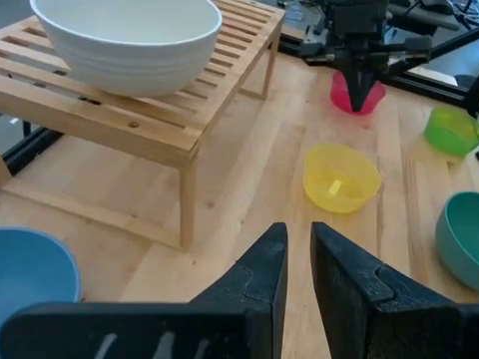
[request] From the wrist camera's view, toward which side should the white bowl located at <164, 30> be moved to get in line with the gripper?
[reply] right
[request] Is the yellow bowl located at <341, 179> located at a straight-line distance of at most 700 mm from the gripper's fingertips? Yes or no?
[reply] yes
[request] Which sideways direction is away from the blue bowl located at <13, 265> for the gripper, left or right?
[reply] right
[request] If the robot picked up the blue bowl located at <13, 265> and carried it to the yellow bowl located at <341, 179>, would that object end up farther from the camera or closer to it than where it started?
[reply] farther
[request] If a person carried the yellow bowl located at <341, 179> to the white bowl located at <164, 30>, would they be moving it farther from the camera or closer to the camera?
[reply] closer
[request] is the white bowl located at <164, 30> down or up from the blue bowl located at <13, 265> in the frame
[reply] up
